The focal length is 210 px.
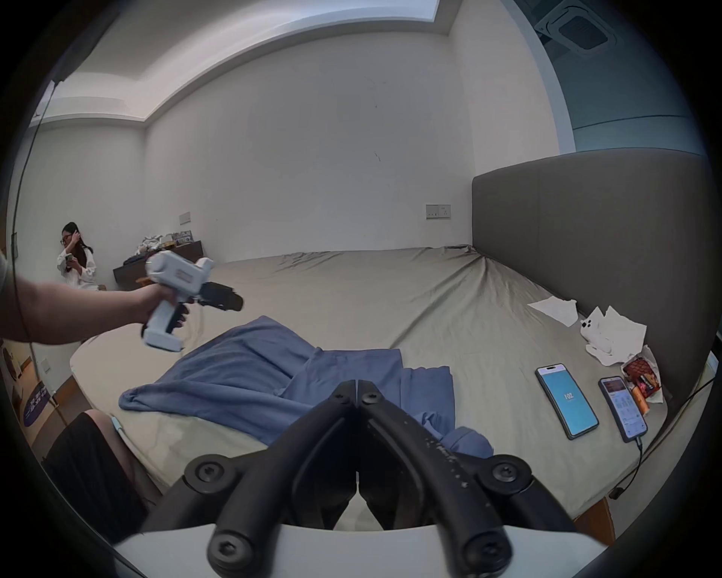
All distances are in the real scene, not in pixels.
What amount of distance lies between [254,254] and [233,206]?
0.446 metres

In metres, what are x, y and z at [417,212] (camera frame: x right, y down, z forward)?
(0.379, -0.520, 1.356)

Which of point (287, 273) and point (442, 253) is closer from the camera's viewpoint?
point (287, 273)

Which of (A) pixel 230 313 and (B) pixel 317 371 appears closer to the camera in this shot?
(B) pixel 317 371

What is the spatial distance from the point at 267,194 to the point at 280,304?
3.602ft

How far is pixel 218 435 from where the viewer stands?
21.8 centimetres

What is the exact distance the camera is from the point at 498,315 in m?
0.509

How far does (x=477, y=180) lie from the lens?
3.610 feet

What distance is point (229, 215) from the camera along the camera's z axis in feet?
4.798

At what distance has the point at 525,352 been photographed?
1.172 feet

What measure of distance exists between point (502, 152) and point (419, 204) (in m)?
0.652

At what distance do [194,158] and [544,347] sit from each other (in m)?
2.484

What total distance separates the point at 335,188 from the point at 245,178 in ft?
2.407

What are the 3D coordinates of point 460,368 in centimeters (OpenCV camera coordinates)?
(18.8, 14.9, 35.8)

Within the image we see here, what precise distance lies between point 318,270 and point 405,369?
81.1 centimetres

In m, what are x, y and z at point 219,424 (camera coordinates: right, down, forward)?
(-0.213, 0.202, 0.232)

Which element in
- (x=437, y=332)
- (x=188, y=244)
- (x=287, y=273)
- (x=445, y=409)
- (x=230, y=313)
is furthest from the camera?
(x=188, y=244)

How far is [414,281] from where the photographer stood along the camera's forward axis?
2.678ft

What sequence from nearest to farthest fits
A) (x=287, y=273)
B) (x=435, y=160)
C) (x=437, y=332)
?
1. (x=437, y=332)
2. (x=287, y=273)
3. (x=435, y=160)

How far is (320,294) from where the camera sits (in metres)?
0.762

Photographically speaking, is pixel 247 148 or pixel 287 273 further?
pixel 247 148

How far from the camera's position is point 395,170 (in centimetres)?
126.9

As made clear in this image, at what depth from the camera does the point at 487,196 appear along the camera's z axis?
1.005m
